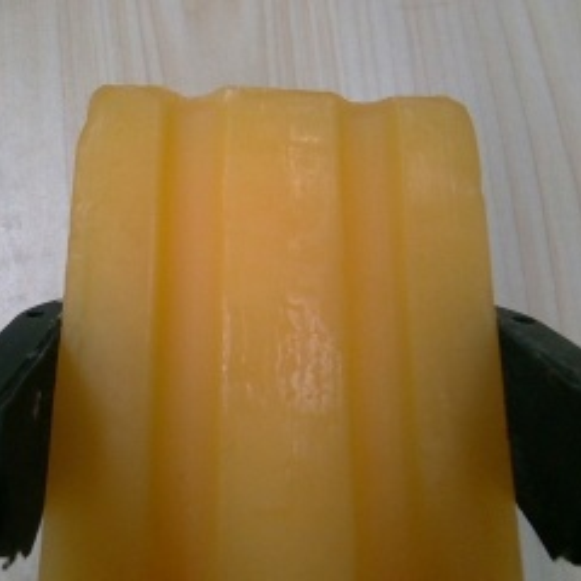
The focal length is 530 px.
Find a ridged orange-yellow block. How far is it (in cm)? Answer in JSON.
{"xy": [279, 441], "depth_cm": 7.3}
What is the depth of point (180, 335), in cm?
7.7
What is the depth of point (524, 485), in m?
0.076
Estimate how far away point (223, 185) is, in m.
0.081
